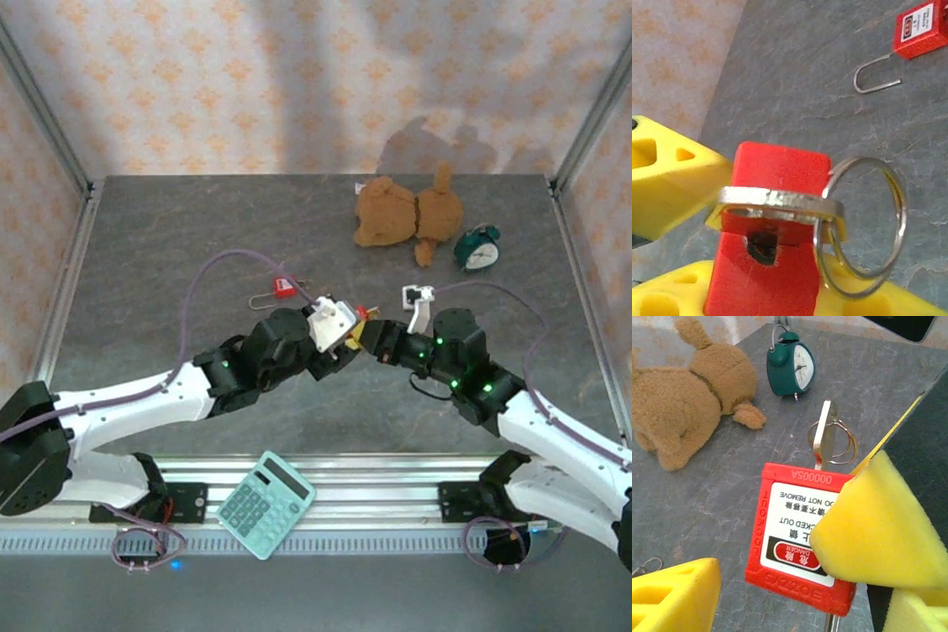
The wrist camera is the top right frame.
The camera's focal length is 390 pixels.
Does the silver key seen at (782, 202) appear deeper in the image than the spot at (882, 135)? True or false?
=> False.
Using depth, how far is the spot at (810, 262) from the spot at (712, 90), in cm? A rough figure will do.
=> 75
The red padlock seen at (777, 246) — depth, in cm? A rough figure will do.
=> 7
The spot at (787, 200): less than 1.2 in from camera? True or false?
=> False.
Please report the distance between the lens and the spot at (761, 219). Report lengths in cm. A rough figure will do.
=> 7
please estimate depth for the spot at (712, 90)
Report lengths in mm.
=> 792
